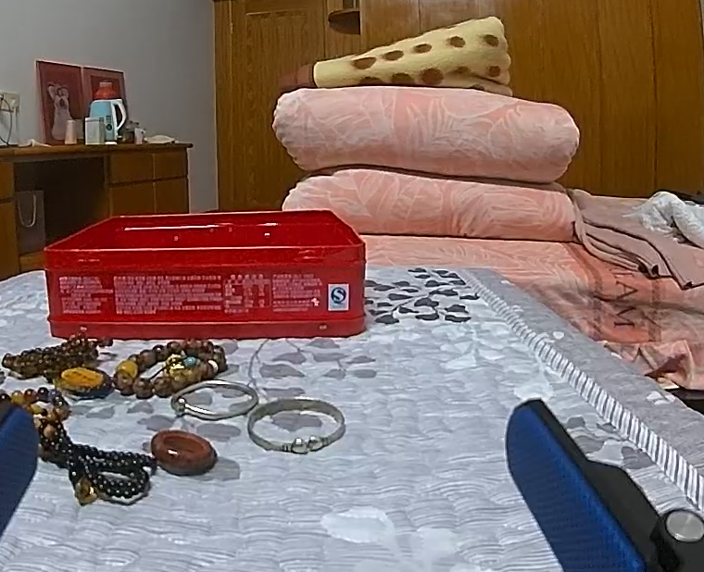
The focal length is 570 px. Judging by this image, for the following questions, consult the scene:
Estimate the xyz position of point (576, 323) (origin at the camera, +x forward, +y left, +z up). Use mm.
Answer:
(910, -381, -66)

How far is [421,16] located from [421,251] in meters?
2.746

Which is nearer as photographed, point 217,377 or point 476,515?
point 476,515

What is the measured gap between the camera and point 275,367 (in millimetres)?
359

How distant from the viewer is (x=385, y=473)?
23.8 centimetres

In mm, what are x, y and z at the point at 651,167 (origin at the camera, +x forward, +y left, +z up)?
(3181, -1910, 703)

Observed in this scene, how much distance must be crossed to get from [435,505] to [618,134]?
3.544 meters

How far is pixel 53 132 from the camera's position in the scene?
97.99 inches

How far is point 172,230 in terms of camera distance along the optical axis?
598 millimetres

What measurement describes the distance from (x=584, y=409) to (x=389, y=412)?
0.110 meters

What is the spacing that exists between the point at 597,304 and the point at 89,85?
2.809 metres

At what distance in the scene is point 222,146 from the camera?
4209mm

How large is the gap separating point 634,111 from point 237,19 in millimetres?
2937

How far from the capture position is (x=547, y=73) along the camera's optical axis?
10.499ft

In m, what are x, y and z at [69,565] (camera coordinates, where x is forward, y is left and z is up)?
(0.159, 0.091, -0.098)

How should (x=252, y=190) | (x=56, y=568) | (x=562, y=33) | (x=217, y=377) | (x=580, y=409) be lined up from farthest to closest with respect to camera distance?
(x=252, y=190)
(x=562, y=33)
(x=217, y=377)
(x=580, y=409)
(x=56, y=568)

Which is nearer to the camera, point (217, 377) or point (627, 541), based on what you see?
point (627, 541)

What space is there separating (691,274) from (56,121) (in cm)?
275.3

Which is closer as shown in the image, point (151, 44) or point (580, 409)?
point (580, 409)

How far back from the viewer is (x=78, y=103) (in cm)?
264.6

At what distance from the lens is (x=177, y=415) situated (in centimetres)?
28.7

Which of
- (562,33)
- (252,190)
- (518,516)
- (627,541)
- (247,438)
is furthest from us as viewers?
(252,190)

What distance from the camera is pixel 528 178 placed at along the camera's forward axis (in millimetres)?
1119
